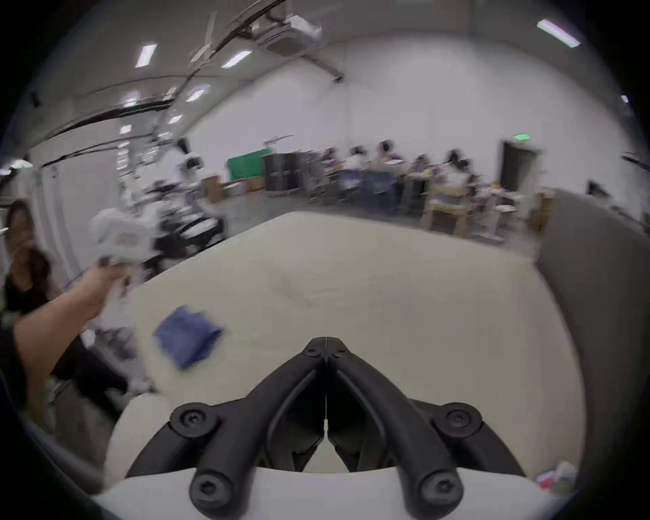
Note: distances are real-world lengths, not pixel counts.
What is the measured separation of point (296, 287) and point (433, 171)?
334.3 cm

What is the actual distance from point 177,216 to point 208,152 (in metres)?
6.915

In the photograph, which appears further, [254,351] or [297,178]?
[297,178]

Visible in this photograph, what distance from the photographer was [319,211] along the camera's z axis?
365.0 cm

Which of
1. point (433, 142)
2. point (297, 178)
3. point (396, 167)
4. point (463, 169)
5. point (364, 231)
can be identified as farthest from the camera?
point (297, 178)

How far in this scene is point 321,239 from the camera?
1.111m

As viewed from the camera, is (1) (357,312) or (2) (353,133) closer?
(1) (357,312)

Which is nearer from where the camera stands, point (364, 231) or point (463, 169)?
point (364, 231)

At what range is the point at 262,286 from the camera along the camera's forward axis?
0.731m

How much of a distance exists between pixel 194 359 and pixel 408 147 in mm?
6137

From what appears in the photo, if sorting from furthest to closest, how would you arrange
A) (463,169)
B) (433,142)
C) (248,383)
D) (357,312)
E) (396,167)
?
(433,142)
(396,167)
(463,169)
(357,312)
(248,383)

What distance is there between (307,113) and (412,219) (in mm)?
5636

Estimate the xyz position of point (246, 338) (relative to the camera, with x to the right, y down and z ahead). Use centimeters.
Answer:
(-23.0, 22.8, 50.8)

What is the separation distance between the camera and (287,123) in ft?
20.317

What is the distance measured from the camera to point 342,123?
5.246 metres

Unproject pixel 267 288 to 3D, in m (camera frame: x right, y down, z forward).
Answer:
(-0.222, 0.108, 0.716)

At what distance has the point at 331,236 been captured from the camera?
114.9 cm

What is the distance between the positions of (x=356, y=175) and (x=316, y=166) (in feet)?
2.923

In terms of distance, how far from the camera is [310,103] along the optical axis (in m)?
5.369

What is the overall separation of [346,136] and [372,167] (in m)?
3.701

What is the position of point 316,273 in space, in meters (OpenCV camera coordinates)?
(-0.037, 0.055, 0.794)

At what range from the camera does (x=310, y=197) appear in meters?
4.433

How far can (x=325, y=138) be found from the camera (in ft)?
18.997
